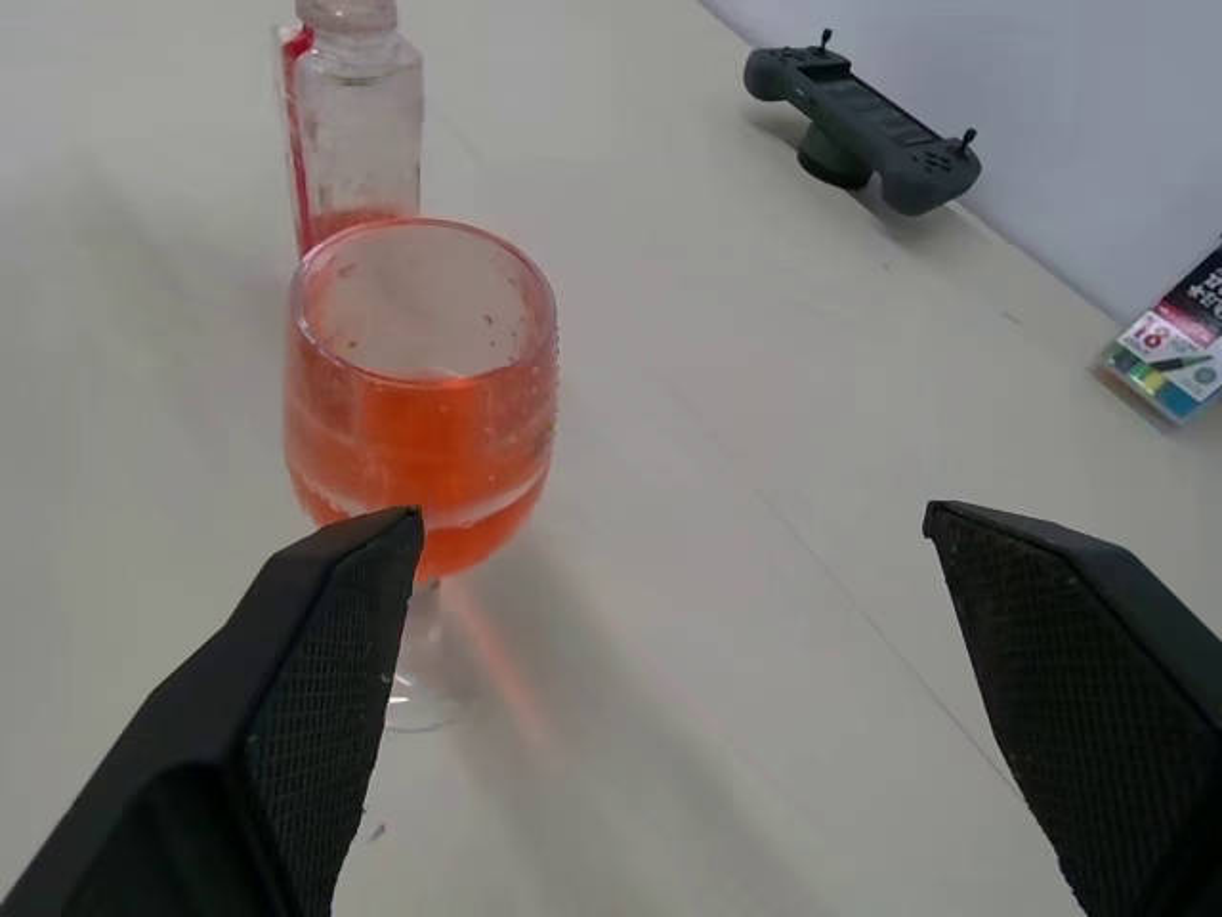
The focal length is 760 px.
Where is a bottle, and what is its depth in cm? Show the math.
Position in the image: (354, 132)
Edge pixels: (286, 129), (423, 115)
Size in pixels = √((423 − 286)² + (129 − 115)²) = 138 px
Physical size ≈ 5.4 cm
Distance = focal length × physical size ÷ size in pixels = 760 × 5.4 ÷ 138 = 29.7 cm
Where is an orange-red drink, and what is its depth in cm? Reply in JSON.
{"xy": [415, 453], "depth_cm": 17.1}
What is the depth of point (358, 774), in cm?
7.6
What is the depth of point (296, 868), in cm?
6.2
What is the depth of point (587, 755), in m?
0.28
